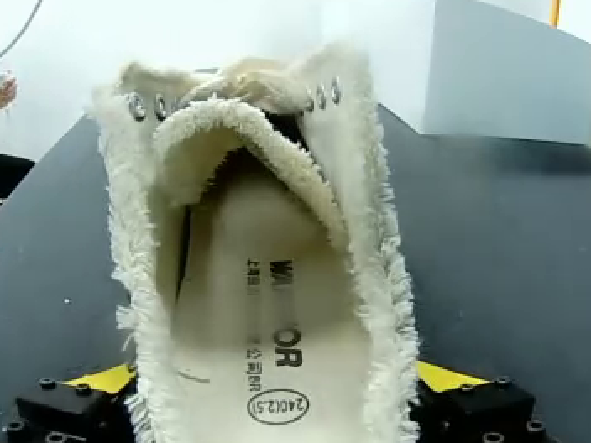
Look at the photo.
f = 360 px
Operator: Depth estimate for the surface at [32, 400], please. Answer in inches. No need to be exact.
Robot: 2 inches
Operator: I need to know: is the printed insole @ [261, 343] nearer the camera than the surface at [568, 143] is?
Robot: yep
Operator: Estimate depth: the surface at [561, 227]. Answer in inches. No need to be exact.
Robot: 8 inches
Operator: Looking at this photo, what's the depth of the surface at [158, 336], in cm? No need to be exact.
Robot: 7 centimeters
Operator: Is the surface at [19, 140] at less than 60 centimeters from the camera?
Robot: nope
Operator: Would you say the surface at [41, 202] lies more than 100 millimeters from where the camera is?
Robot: yep
